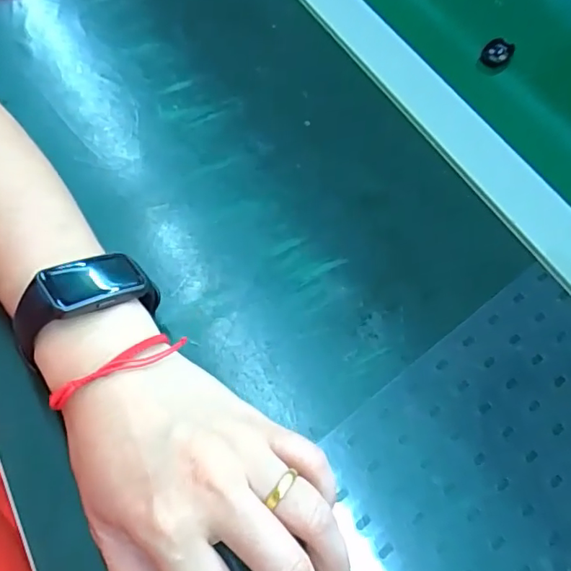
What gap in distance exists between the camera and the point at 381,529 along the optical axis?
0.797 feet

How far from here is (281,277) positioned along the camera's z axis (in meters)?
0.301

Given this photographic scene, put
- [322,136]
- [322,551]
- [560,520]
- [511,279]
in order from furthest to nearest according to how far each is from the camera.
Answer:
[322,136]
[511,279]
[560,520]
[322,551]

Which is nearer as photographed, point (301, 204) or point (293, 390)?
point (293, 390)

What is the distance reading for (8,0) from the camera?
0.417 meters

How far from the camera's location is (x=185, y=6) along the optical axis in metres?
0.409

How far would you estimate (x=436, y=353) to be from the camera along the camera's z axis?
0.922 feet

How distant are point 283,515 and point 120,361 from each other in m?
0.091

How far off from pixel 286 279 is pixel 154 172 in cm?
11.2

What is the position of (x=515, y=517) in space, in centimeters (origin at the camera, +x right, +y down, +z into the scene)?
(10.6, 10.7, 24.6)

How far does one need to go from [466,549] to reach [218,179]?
0.242 m

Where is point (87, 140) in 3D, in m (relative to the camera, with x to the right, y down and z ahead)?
(-0.128, -0.094, 0.344)

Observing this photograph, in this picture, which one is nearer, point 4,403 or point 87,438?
point 87,438

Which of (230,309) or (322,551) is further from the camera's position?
(230,309)

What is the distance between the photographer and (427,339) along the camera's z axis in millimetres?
285

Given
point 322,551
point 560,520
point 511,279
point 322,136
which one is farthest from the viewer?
point 322,136

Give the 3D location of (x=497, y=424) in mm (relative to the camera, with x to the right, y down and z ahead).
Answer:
(105, 69, 265)

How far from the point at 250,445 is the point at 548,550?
14.6 centimetres

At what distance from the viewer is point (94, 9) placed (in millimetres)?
419

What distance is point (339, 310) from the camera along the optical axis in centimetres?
29.1

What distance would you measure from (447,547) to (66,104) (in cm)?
34.8

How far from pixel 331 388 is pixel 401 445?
0.043 meters

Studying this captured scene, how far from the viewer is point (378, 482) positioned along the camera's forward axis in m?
0.250
